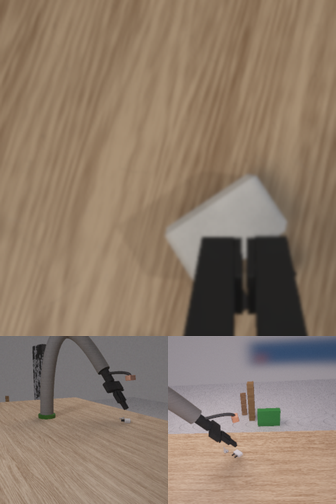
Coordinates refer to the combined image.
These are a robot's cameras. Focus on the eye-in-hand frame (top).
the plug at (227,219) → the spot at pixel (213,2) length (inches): 4.0
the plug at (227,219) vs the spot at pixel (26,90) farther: spot at pixel (26,90)
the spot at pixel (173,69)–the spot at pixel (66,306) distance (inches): 4.4
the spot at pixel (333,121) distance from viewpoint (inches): 7.6
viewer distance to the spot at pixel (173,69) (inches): 8.2
